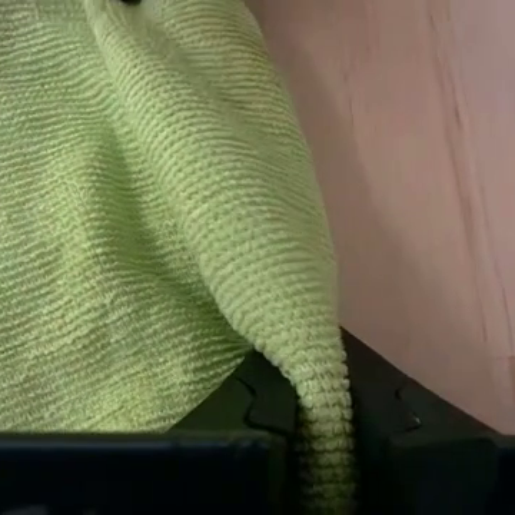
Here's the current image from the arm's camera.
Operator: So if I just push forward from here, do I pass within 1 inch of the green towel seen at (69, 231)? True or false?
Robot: False.
